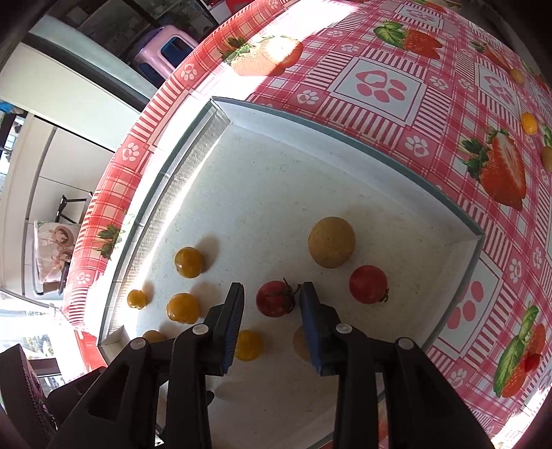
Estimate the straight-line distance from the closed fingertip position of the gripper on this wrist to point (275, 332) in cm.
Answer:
2.8

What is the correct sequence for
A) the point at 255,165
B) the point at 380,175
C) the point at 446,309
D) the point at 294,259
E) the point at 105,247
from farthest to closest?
the point at 105,247 > the point at 255,165 > the point at 294,259 > the point at 380,175 > the point at 446,309

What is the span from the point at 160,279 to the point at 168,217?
57 mm

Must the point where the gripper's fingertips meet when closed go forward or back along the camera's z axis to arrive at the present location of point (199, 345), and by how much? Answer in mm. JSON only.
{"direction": "back", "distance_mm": 60}

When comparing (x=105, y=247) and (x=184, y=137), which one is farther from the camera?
(x=105, y=247)

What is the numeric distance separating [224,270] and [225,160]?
0.089m

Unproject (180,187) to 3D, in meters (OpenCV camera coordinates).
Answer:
(-0.079, -0.043, 0.172)

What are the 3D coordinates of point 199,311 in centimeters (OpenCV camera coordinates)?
(-5.5, 5.8, 15.1)

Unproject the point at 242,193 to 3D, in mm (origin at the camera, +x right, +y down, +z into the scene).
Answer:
(-21, -31, 155)

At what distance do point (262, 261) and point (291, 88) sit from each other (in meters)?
0.155

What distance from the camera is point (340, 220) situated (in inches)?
4.28

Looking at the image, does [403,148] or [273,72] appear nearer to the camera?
[403,148]

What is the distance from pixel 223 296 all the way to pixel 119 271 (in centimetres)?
10.5

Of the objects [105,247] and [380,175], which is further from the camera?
[105,247]

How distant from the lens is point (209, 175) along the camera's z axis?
0.169 metres

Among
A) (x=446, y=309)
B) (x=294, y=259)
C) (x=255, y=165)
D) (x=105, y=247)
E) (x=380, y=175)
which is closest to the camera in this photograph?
(x=446, y=309)

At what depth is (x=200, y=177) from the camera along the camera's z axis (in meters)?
0.172

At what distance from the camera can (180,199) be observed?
0.576 feet

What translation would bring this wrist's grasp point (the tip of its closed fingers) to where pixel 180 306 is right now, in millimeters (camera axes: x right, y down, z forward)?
(-65, 13, 6)

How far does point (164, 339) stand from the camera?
157 millimetres

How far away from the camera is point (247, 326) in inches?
5.43

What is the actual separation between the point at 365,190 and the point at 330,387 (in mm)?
134

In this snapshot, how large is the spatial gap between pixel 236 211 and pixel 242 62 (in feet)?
0.546

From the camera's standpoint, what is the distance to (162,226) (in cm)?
17.7

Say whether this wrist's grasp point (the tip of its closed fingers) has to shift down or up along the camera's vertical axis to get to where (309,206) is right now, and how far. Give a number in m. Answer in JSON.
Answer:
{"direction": "up", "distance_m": 0.056}

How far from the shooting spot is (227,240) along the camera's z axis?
15.3cm

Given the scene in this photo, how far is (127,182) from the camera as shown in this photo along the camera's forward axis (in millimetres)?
169
